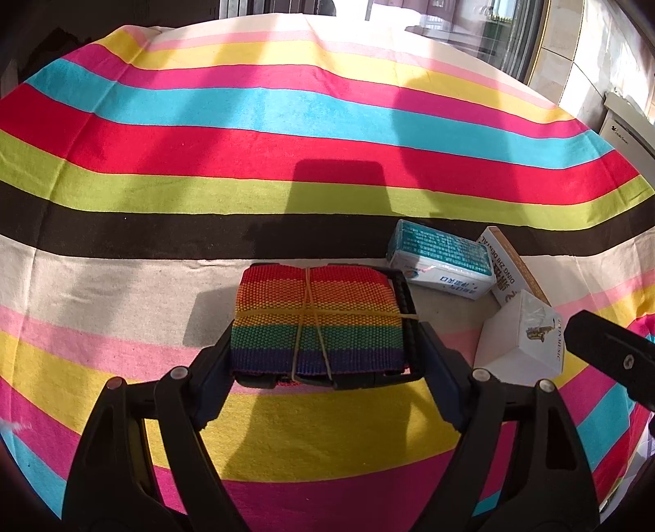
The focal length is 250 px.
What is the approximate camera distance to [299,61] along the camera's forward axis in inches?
9.36

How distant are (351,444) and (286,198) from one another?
0.562ft

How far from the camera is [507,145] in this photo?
0.275 m

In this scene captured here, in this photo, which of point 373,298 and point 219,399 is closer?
point 219,399

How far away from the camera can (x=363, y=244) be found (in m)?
0.173

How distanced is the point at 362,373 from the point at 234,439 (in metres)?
0.067

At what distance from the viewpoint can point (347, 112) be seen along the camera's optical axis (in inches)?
9.93

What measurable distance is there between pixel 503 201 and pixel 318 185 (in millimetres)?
219

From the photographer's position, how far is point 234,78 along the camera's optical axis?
22.1cm

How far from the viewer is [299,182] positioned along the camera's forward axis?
0.673 ft

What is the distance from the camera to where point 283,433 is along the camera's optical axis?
0.091 meters

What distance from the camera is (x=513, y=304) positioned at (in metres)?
0.111

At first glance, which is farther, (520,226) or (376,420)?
(520,226)

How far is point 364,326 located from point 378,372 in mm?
20

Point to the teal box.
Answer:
(440,256)

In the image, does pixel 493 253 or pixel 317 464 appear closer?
pixel 317 464

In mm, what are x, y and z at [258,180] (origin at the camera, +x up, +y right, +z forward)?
(63, -60, 198)

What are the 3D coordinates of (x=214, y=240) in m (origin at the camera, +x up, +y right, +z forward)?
(0.011, -0.077, 0.157)

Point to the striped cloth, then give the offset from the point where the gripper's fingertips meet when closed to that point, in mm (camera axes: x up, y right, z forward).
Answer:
[287,139], offset (149, -42, 96)
